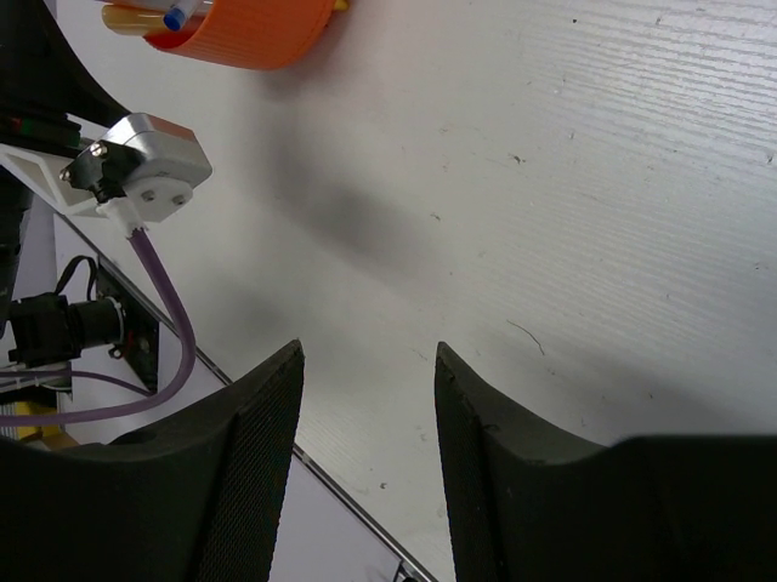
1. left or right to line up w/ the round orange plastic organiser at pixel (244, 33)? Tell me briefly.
The answer is left.
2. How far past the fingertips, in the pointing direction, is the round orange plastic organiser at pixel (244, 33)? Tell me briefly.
0.220 m from the fingertips.
